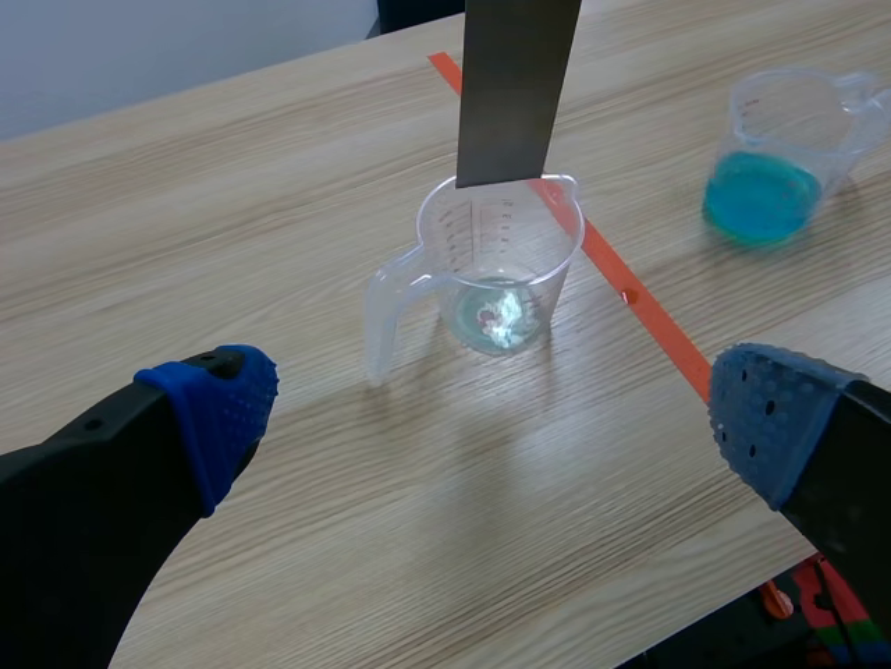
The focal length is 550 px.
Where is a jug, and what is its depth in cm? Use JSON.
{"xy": [493, 251], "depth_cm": 37.7}
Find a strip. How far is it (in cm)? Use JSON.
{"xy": [688, 358], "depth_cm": 35.1}
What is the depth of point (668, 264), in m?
0.396
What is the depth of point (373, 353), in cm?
33.7
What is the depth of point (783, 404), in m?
0.089
